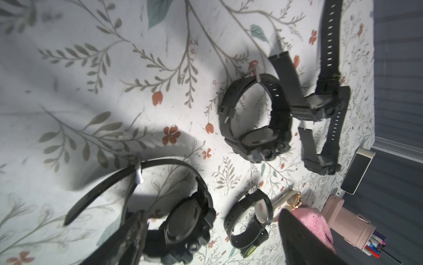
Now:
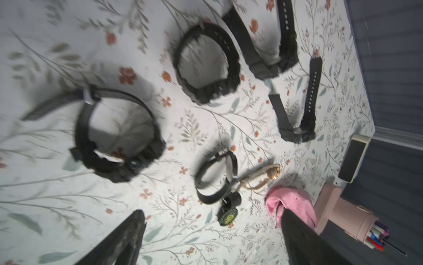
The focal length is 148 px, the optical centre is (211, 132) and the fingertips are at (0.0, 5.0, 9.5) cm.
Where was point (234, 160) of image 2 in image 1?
[268, 203]
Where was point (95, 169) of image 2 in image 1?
[146, 255]
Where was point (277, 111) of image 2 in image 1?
[305, 143]
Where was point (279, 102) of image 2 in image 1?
[311, 137]
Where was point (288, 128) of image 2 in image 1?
[315, 161]
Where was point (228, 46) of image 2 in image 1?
[277, 93]
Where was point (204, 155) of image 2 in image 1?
[236, 196]
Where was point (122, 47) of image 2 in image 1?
[168, 105]
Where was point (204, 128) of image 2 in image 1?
[238, 171]
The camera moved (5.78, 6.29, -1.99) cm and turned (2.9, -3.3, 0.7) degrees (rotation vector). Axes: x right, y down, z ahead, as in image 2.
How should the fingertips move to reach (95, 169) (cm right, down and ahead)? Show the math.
Same point in image 1: (146, 255)
Lens distortion: small
Corrected for the turn = (146, 255) rotated by (-2.9, 3.3, -0.7) degrees = (155, 266)
Shift in y = 266 - 169 = 97 px
Pixels from centre = 266 - 132 = 134 px
Depth = (focal length × move down - pixels from centre × move ahead) / shift = (148 × 6.29 - 134 × (-1.99)) / 97 = (930.92 - (-266.66)) / 97 = 1197.58 / 97 = 12.3 cm
Right of the camera ≈ -9.6 cm
Down from the camera ≈ 2.9 cm
Offset = (right, down, depth) - fingertips = (-9.6, 2.9, 12.3) - (0.0, 5.0, 9.5) = (-9.6, -2.1, 2.8) cm
Would closing now pinch that exact spot? no
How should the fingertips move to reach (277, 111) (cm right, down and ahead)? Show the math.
Same point in image 1: (305, 143)
Lens distortion: small
Corrected for the turn = (305, 143) rotated by (-2.9, 3.3, -0.7) degrees = (318, 150)
Shift in x = 318 - 277 = 41 px
Pixels from centre = 318 - 211 = 107 px
Depth = (focal length × move right - pixels from centre × move ahead) / shift = (148 × 5.78 - 107 × (-1.99)) / 41 = (855.44 - (-212.93)) / 41 = 1068.37 / 41 = 26.1 cm
Right of the camera ≈ 11.7 cm
Down from the camera ≈ -3.5 cm
Offset = (right, down, depth) - fingertips = (11.7, -3.5, 26.1) - (0.0, 5.0, 9.5) = (11.7, -8.5, 16.6) cm
Would closing now pinch that exact spot? no
